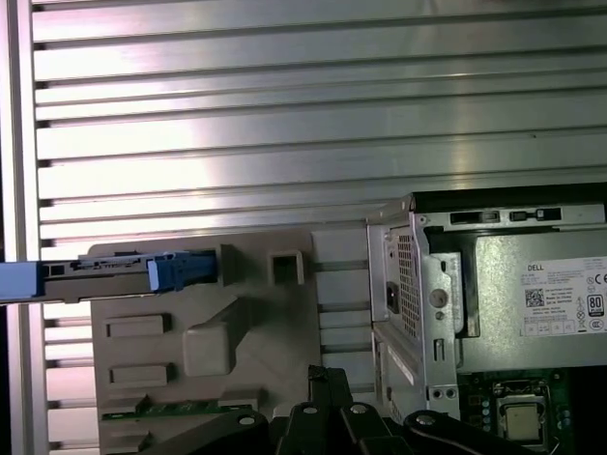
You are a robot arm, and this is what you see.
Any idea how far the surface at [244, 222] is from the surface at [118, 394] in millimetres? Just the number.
202
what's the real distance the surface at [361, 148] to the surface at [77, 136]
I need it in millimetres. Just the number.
284
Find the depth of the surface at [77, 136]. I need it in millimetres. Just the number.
382
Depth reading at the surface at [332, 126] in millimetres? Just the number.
378
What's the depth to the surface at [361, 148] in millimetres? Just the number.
377
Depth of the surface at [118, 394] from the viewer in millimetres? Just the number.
358
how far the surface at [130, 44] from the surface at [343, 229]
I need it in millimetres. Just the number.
282
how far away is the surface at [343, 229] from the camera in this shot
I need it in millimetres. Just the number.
373
